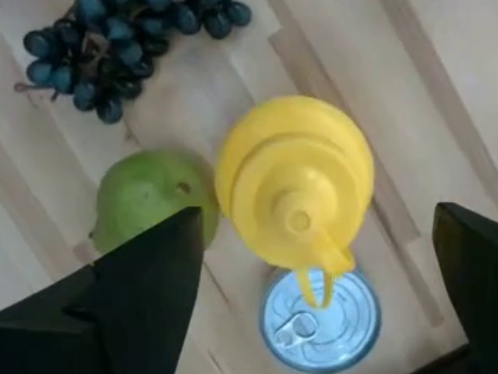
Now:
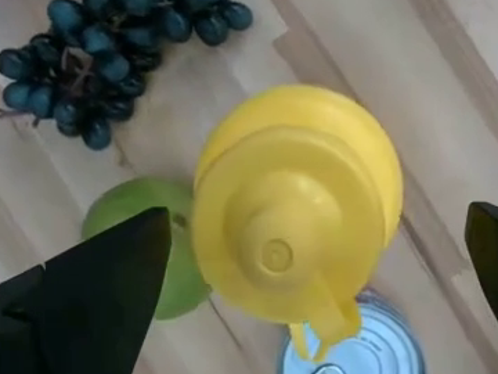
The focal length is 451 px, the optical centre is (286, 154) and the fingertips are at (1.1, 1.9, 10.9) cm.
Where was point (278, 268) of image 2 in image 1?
[301, 229]
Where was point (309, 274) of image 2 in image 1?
[319, 232]
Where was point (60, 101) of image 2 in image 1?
[80, 80]
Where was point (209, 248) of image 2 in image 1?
[247, 216]
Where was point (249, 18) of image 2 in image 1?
[249, 16]
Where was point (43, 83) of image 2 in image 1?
[63, 63]
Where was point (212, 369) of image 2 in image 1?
[200, 315]
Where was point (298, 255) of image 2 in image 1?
[312, 221]
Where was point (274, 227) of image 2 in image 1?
[297, 203]
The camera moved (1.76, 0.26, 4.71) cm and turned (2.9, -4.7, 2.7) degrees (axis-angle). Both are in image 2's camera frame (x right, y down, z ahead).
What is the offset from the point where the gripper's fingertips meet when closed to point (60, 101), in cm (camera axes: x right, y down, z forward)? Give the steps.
Same point in image 1: (80, 80)
Lens distortion: small
Corrected for the turn = (80, 80) rotated by (-2.9, 4.7, -2.7) degrees = (122, 114)
Disparity in x = 122 − 60 = 62 px
Pixels from centre = 122 − 286 = -164 px
Depth = (focal length × move right − pixels from centre × move ahead) ÷ disparity = (451 × 1.76 − (-164) × 4.71) ÷ 62 = (793.76 − (-772.44)) ÷ 62 = 1566.2 ÷ 62 = 25.3 cm
Right of the camera = (x − centre x) × depth ÷ focal length = (60 − 286) × 25.3 ÷ 451 = -12.7 cm
Down from the camera = (y − centre y) × depth ÷ focal length = (101 − 154) × 25.3 ÷ 451 = -3.0 cm
From the fingertips = (right, down, depth) − fingertips = (-12.7, -3.0, 25.3) − (1.1, 1.9, 10.9) = (-13.8, -4.9, 14.4) cm
Is that point where the fingertips would close? no
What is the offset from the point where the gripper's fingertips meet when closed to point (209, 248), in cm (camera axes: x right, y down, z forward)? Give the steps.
Same point in image 1: (247, 216)
Lens distortion: small
Corrected for the turn = (247, 216) rotated by (-2.9, 4.7, -2.7) degrees = (287, 240)
Disparity in x = 287 − 209 = 78 px
Pixels from centre = 287 − 286 = 1 px
Depth = (focal length × move right − pixels from centre × move ahead) ÷ disparity = (451 × 1.76 − 1 × 4.71) ÷ 78 = (793.76 − 4.71) ÷ 78 = 789.05 ÷ 78 = 10.1 cm
Right of the camera = (x − centre x) × depth ÷ focal length = (209 − 286) × 10.1 ÷ 451 = -1.7 cm
Down from the camera = (y − centre y) × depth ÷ focal length = (248 − 154) × 10.1 ÷ 451 = 2.1 cm
From the fingertips = (right, down, depth) − fingertips = (-1.7, 2.1, 10.1) − (1.1, 1.9, 10.9) = (-2.8, 0.2, -0.8) cm
Is that point where the fingertips would close? maybe
